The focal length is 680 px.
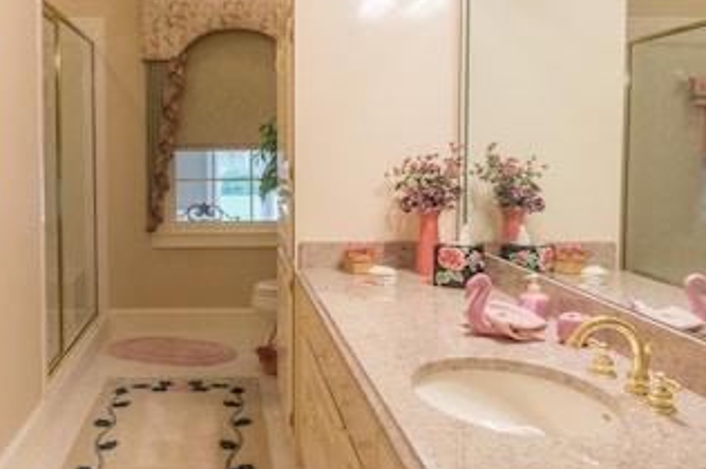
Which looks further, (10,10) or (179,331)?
(179,331)

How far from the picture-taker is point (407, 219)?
2.72 m

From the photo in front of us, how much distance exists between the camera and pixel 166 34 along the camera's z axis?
4200 mm

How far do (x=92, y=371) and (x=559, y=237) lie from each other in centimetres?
276

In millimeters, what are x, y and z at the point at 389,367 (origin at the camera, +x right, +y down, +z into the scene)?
(67, 282, 1525)

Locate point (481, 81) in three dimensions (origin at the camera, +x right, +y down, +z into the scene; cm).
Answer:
(45, -56, 258)

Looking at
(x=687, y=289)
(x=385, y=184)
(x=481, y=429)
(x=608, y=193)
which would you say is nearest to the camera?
(x=481, y=429)

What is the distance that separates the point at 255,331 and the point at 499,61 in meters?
2.83

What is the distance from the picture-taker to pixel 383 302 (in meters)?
2.14

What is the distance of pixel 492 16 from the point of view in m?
2.49

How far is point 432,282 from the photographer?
2454 millimetres

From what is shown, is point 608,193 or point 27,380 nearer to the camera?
point 608,193

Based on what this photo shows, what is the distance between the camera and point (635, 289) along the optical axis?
5.86 ft

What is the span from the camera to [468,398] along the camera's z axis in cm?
163

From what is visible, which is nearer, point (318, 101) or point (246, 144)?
point (318, 101)

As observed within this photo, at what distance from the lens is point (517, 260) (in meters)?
2.38

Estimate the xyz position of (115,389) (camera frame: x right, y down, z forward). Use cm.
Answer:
(-128, 84, 354)

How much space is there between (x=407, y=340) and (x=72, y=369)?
241cm

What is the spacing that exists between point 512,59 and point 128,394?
2.49m

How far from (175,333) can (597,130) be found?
3.36 m

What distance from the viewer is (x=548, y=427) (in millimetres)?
1569

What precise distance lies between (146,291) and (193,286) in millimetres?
326

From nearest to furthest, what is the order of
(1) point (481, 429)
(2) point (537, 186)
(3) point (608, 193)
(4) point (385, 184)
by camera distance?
1. (1) point (481, 429)
2. (3) point (608, 193)
3. (2) point (537, 186)
4. (4) point (385, 184)
